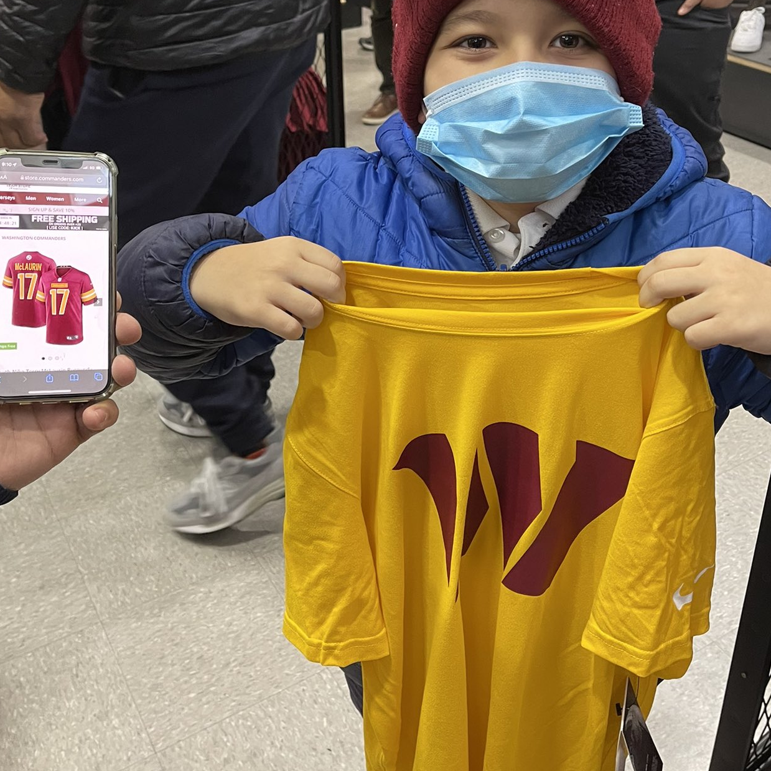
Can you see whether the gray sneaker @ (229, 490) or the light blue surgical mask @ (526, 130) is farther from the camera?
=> the gray sneaker
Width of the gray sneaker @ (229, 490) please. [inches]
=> 3.5 in
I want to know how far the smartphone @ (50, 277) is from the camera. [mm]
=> 731 mm
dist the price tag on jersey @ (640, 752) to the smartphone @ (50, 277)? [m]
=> 0.488 m
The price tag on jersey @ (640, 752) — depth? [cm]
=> 75.9 cm
